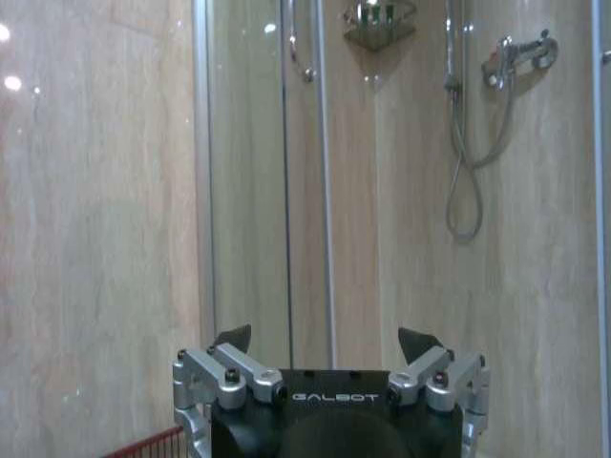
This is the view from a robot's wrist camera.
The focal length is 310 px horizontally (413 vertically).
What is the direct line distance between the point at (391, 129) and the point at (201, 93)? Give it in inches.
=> 32.7 inches
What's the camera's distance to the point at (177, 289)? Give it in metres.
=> 0.852 metres
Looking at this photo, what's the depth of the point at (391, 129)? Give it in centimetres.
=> 137.9 centimetres
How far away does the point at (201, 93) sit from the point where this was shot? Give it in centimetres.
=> 88.6 centimetres
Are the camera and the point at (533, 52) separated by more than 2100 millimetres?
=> No
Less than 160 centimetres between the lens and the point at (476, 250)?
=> Yes
